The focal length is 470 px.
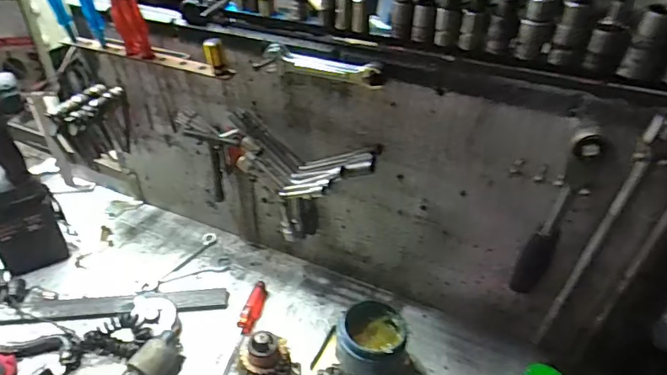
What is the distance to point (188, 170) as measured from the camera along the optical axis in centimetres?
88.6

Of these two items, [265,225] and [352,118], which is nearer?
[352,118]

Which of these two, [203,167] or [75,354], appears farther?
[203,167]

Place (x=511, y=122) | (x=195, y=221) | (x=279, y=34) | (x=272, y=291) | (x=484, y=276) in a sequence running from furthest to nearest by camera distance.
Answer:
(x=195, y=221), (x=272, y=291), (x=484, y=276), (x=279, y=34), (x=511, y=122)

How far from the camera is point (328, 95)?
652 mm

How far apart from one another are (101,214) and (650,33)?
935 millimetres

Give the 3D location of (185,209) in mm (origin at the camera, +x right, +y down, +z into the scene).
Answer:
(-308, 46, 958)

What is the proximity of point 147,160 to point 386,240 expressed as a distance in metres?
0.500

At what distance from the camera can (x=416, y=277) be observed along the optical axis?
780 millimetres

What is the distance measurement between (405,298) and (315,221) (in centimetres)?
21.3

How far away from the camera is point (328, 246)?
82.2cm

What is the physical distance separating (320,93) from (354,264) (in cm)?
31.4

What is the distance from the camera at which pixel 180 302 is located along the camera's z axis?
0.758m

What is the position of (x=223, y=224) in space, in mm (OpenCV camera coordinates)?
(-219, 74, 926)

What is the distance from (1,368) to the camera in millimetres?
625

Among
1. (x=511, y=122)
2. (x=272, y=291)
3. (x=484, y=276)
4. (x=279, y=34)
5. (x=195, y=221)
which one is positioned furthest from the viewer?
(x=195, y=221)

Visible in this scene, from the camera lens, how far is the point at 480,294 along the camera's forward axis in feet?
2.425

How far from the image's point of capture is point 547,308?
0.679 m

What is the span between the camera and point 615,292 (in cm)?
60.9

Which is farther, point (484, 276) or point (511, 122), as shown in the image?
point (484, 276)

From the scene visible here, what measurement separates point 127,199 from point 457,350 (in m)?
0.729

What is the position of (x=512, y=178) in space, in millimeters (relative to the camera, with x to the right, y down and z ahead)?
(217, -10, 600)

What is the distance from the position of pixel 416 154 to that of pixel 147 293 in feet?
1.628
